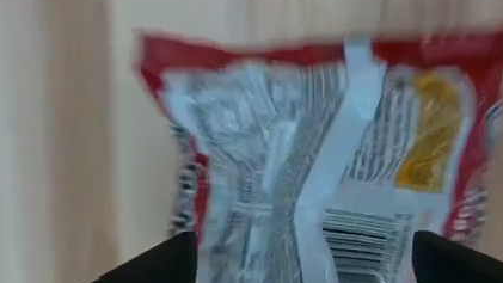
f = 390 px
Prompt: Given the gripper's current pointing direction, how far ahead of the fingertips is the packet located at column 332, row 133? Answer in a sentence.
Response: To be level with the packet located at column 332, row 133, the gripper must still advance 18mm.

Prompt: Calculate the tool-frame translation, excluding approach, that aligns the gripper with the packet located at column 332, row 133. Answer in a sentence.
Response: The alignment correction needed for the packet located at column 332, row 133 in the gripper's own frame is 9mm to the right and 30mm up.

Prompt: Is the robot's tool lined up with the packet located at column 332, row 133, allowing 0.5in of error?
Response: no

